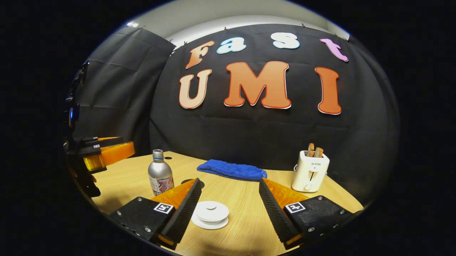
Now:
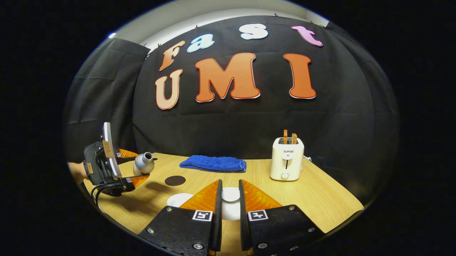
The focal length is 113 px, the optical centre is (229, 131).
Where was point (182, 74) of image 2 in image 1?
[211, 74]
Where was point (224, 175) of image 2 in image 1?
[246, 184]
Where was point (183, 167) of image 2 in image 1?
[201, 170]
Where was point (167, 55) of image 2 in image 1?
[195, 54]
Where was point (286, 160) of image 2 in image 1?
[312, 173]
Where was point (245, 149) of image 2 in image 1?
[266, 159]
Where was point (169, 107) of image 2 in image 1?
[192, 107]
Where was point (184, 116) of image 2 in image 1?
[208, 117]
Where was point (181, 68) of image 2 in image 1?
[211, 68]
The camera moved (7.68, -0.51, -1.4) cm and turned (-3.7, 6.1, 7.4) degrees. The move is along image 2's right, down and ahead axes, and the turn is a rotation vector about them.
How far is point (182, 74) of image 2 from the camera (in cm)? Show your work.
Same point in image 1: (211, 74)
Lens distortion: too large to triangulate
Estimated depth ≈ 69.4 cm
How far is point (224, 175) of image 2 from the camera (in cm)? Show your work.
Same point in image 1: (246, 184)
Lens distortion: too large to triangulate
Estimated depth ≈ 48.1 cm
